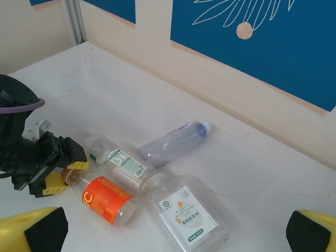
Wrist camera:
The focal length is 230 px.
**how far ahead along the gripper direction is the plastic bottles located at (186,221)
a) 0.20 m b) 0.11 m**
a

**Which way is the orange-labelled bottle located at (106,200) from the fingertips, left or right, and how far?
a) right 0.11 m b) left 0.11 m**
b

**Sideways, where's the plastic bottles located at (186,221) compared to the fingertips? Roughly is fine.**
Right 0.02 m

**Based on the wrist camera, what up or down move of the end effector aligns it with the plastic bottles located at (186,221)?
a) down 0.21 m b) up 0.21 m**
a

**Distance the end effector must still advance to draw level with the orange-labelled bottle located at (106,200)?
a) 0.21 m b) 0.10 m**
a

